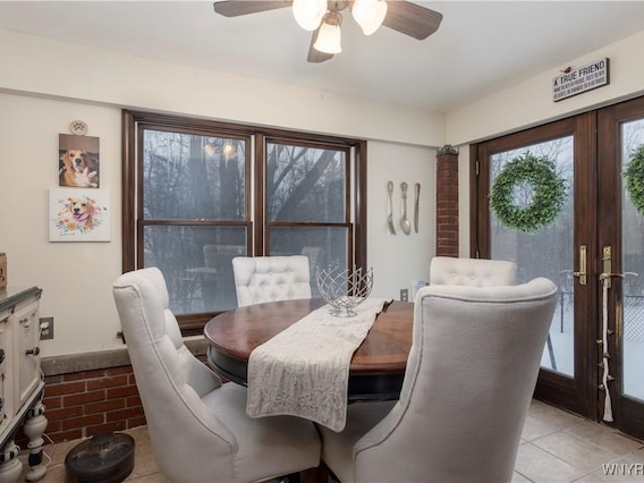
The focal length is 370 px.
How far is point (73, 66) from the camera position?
89.0 inches

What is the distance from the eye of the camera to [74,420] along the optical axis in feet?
7.47

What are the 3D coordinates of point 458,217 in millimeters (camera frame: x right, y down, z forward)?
(1354, -243, 3733)

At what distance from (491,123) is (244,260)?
2445mm

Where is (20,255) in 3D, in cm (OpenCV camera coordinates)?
(-184, 9, 218)

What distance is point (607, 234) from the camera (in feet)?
8.37

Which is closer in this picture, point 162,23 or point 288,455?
point 288,455

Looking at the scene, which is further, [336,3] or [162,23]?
[162,23]

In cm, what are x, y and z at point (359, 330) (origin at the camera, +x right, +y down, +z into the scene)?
(16, 39, 161)

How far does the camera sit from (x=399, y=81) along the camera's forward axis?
9.68 ft

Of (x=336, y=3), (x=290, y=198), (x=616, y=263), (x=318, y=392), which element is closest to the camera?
(x=318, y=392)

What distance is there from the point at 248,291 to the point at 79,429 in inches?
53.8

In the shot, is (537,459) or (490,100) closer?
(537,459)

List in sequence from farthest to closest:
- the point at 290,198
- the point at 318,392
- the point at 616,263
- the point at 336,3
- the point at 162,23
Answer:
the point at 290,198 → the point at 616,263 → the point at 162,23 → the point at 336,3 → the point at 318,392

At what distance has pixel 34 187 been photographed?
7.25 feet

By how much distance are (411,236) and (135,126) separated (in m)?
2.60

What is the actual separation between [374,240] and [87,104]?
2.50 m

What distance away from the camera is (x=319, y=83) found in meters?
2.97

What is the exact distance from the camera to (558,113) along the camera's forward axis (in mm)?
2757

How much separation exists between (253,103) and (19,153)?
5.14 ft

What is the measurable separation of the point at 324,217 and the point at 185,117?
56.0 inches

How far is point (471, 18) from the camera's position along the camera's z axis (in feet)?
6.91

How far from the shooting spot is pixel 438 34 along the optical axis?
2257 millimetres
